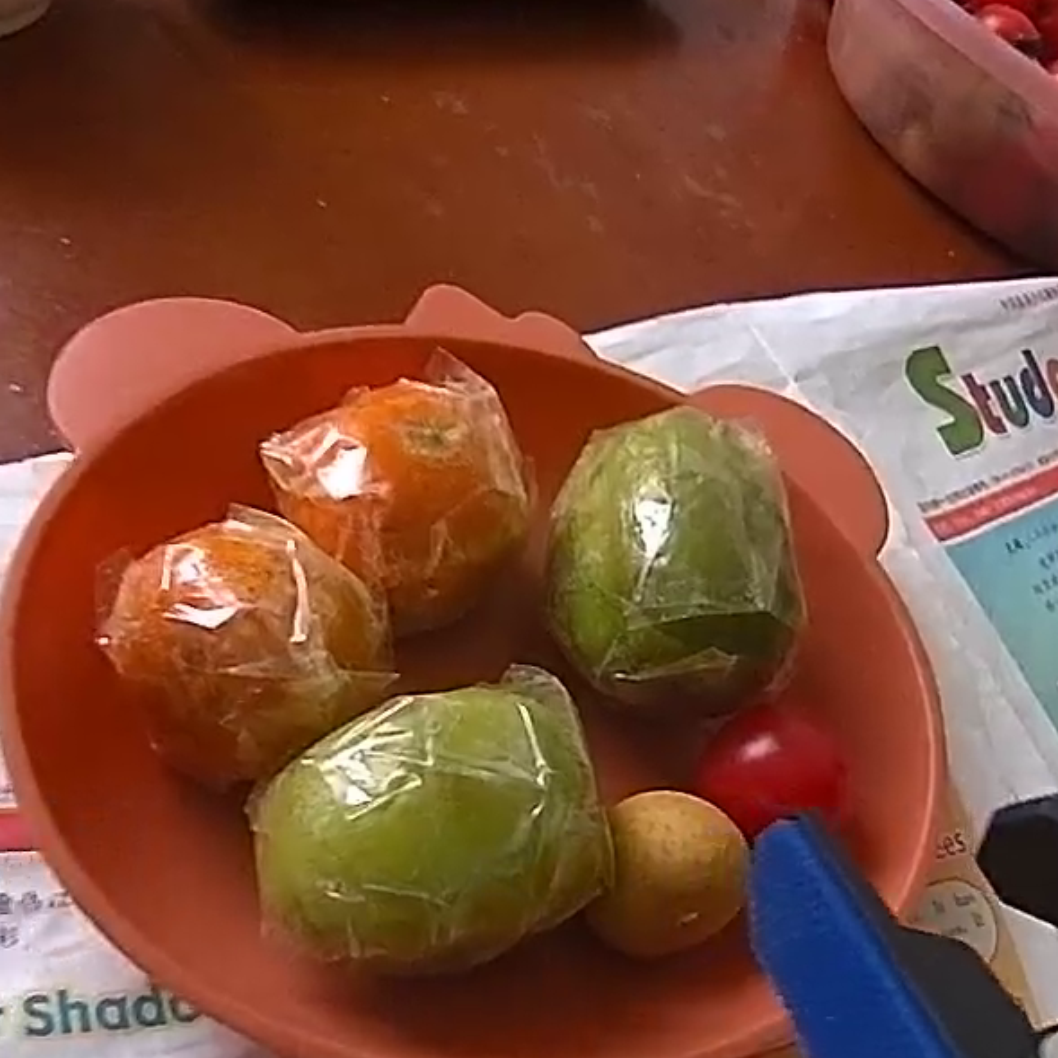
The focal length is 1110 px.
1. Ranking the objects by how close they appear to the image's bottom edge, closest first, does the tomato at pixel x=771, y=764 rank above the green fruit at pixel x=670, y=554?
yes
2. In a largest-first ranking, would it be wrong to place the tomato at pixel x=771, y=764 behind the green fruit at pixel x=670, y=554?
no
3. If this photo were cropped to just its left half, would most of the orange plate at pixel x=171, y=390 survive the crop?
yes
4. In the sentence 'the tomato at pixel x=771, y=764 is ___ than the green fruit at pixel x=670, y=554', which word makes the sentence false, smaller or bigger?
bigger
